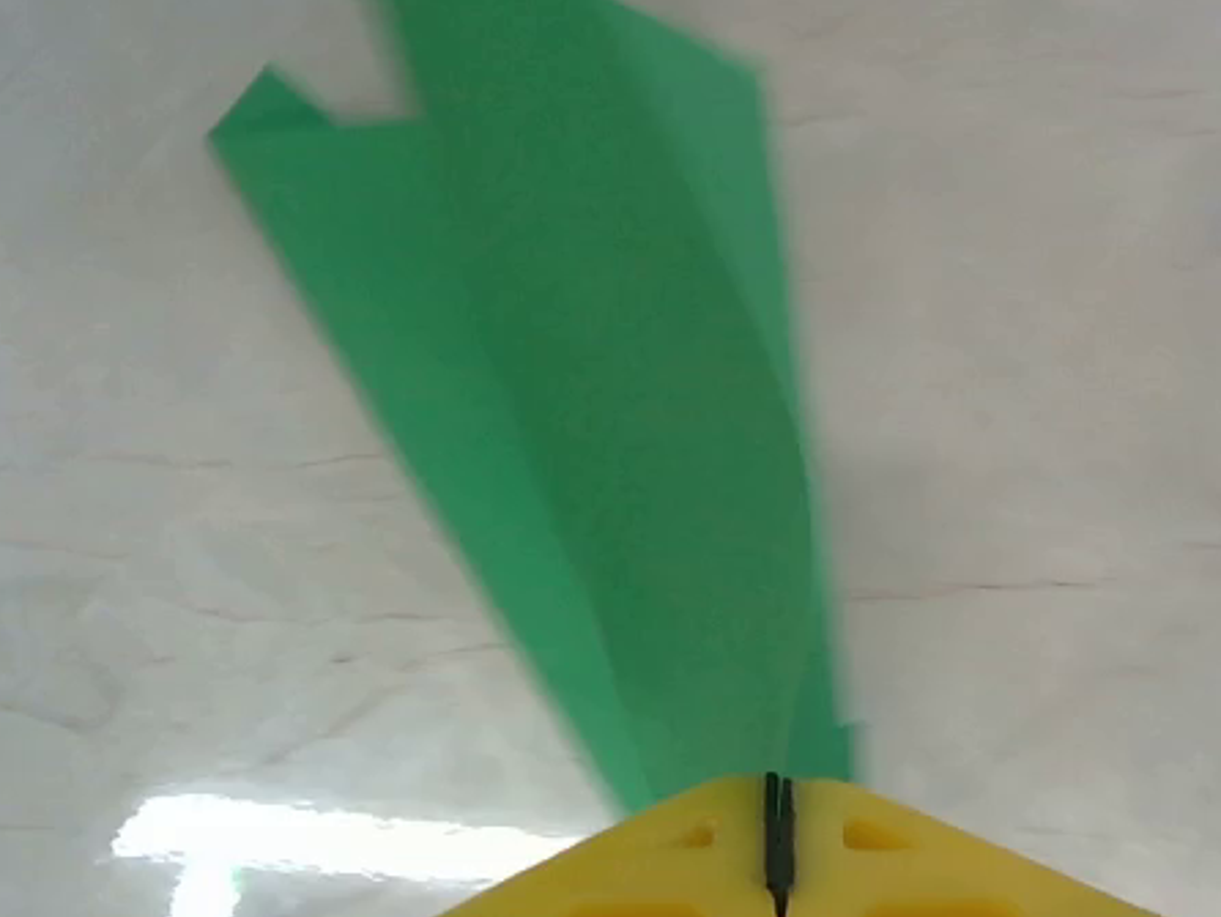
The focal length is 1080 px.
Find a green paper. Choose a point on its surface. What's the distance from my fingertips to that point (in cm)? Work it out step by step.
Where the fingertips would meet: pixel (782, 842), depth ≈ 9.3 cm
Green paper: pixel (535, 266), depth ≈ 16.9 cm
Ahead = object depth - fingertip depth = 16.9 - 9.3 = 7.6 cm
Right of the fingertips ≈ -3.8 cm
Down from the fingertips ≈ -6.2 cm
Total distance = √(ahead² + right² + down²) = √(7.6² + (-3.8)² + (-6.2)²) = 10.5 cm
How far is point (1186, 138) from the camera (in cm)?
19.3
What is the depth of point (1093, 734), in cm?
20.5
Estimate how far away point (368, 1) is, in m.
0.16
